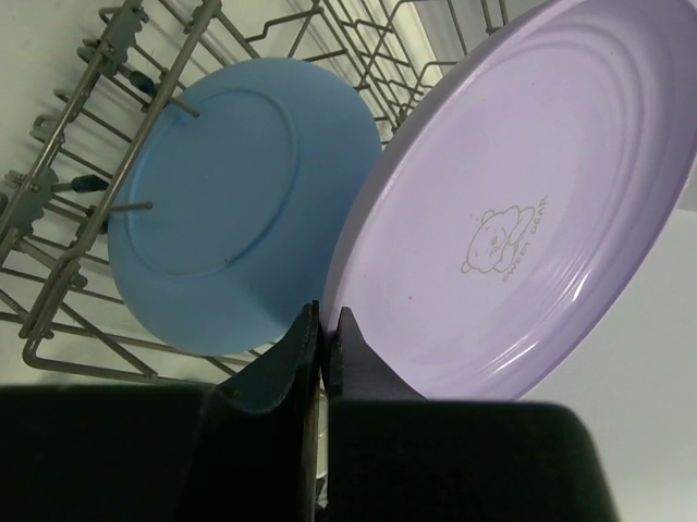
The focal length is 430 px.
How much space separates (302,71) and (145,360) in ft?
1.031

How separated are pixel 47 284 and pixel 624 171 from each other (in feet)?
0.873

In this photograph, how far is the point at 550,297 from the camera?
23.1 cm

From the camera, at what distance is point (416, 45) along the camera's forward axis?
591 millimetres

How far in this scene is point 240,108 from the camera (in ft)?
0.822

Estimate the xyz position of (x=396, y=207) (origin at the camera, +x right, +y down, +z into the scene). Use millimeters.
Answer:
(16, -18, 135)

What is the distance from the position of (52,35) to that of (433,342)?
1.021 ft

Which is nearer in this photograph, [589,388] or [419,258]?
[419,258]

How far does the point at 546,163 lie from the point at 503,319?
0.288 feet

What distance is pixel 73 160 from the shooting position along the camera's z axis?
30.2 cm

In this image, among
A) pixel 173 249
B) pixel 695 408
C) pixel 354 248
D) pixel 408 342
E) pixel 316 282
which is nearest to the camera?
pixel 354 248

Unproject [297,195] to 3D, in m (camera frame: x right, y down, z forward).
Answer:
(-0.025, -0.035, 0.218)

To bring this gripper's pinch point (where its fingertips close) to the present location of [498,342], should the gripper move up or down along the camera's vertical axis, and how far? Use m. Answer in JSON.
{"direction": "down", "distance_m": 0.025}

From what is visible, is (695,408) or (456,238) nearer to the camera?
(456,238)

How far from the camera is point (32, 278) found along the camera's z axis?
0.309 meters

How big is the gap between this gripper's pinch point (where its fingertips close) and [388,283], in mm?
24

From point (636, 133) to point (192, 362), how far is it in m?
0.435

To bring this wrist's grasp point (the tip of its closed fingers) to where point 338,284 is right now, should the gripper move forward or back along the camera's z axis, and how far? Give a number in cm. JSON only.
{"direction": "back", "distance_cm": 2.6}

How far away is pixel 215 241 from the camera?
228 millimetres

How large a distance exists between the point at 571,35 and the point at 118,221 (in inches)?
10.04

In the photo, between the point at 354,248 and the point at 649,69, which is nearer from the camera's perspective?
the point at 354,248

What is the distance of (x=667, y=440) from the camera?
0.721 metres

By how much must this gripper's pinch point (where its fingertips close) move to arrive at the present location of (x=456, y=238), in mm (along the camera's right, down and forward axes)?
(49, -27, 16)

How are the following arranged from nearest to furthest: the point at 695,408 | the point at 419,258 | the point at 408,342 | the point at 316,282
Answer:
the point at 419,258, the point at 408,342, the point at 316,282, the point at 695,408

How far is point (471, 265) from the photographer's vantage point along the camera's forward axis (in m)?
0.182

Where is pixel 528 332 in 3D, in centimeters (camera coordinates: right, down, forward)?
(10.1, 3.8, 23.6)

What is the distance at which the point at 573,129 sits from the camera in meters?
0.167
